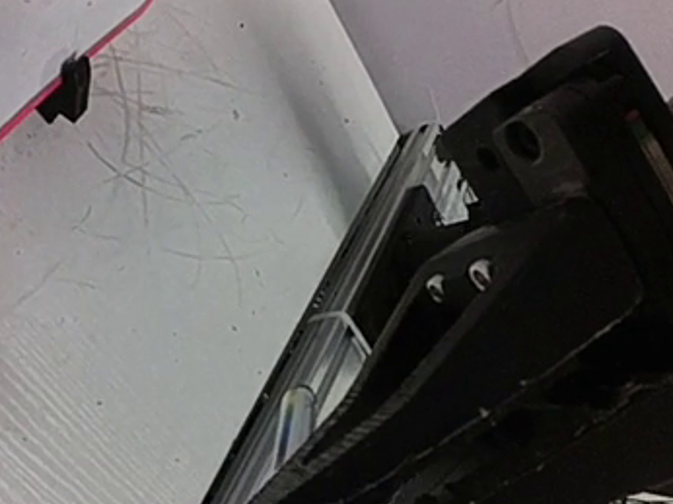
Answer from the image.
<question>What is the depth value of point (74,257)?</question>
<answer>29.7 centimetres</answer>
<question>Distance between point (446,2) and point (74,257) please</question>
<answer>44.5 centimetres</answer>
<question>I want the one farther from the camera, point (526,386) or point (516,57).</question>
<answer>point (516,57)</answer>
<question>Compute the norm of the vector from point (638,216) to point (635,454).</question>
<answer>4.1 centimetres</answer>
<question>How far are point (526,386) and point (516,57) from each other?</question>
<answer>56.1 centimetres</answer>
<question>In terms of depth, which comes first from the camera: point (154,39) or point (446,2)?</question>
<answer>point (154,39)</answer>
